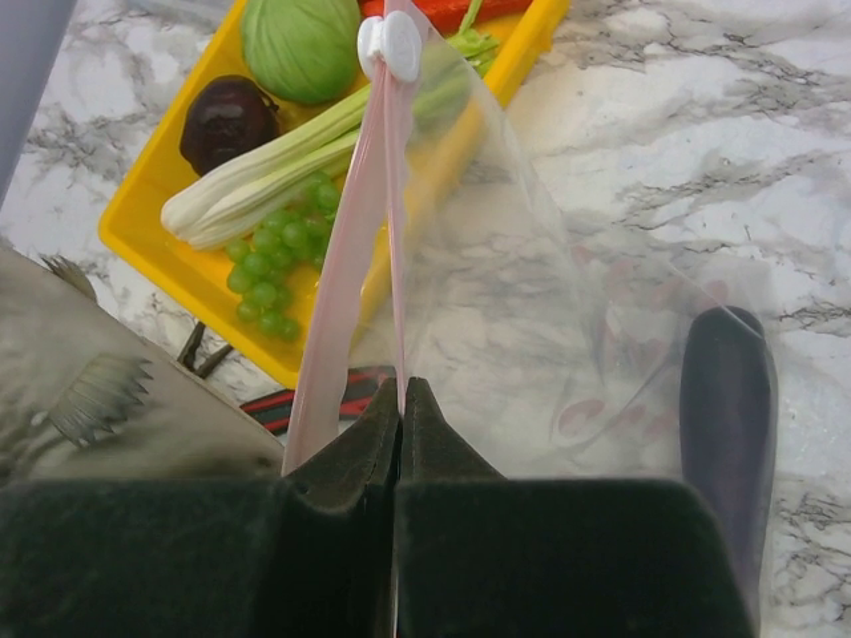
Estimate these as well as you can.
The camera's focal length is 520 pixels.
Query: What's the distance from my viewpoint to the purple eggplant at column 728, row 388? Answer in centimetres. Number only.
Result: 31.4
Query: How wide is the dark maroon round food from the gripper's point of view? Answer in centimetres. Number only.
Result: 8.0
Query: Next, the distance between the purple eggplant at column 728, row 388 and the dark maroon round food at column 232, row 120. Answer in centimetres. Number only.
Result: 39.7
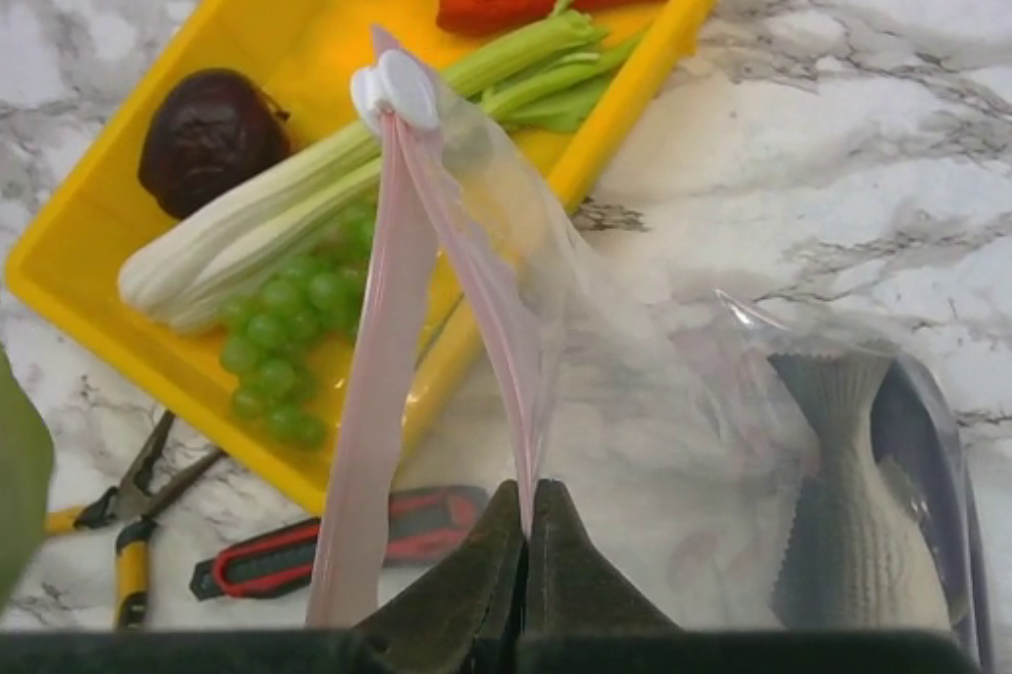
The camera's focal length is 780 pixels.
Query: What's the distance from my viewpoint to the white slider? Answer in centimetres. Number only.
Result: 14.1
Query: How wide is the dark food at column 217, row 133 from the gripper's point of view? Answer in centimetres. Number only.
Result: 8.1
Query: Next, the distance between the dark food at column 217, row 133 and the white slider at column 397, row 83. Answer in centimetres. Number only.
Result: 31.1
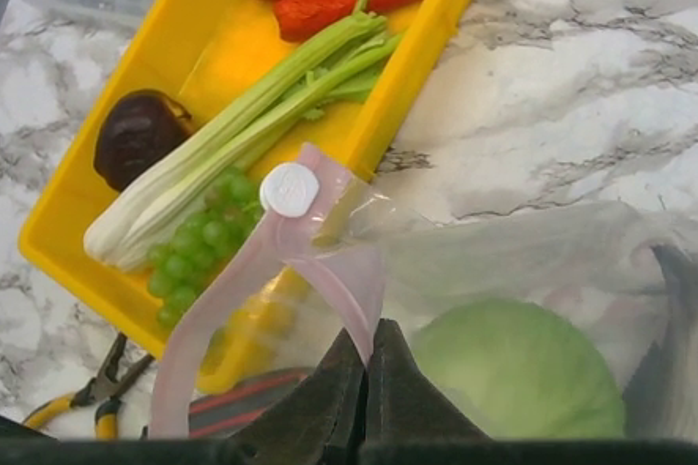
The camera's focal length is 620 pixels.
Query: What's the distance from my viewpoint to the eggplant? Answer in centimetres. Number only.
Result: 47.8
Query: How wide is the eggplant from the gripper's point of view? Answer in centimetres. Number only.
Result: 5.5
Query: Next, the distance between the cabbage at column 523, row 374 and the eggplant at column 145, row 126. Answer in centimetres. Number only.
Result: 34.6
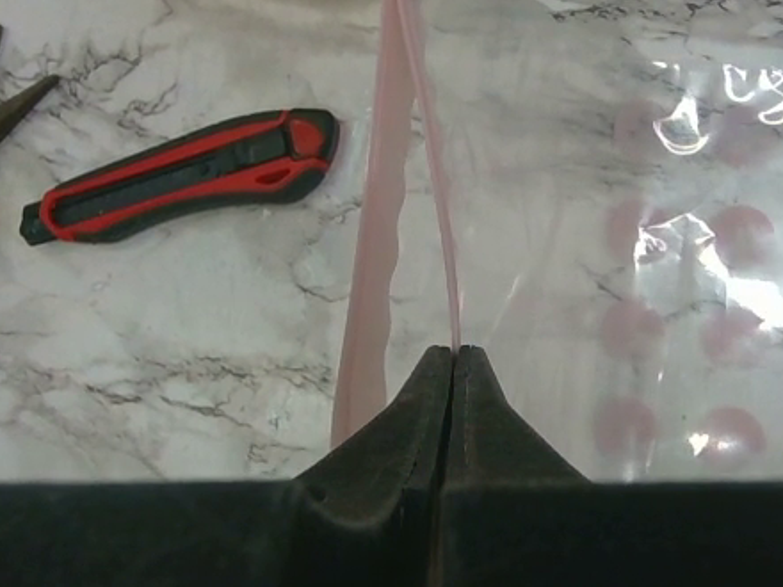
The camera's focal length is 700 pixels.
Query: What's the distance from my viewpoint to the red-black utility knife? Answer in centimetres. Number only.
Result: 29.8
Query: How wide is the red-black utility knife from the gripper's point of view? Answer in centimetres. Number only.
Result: 3.3
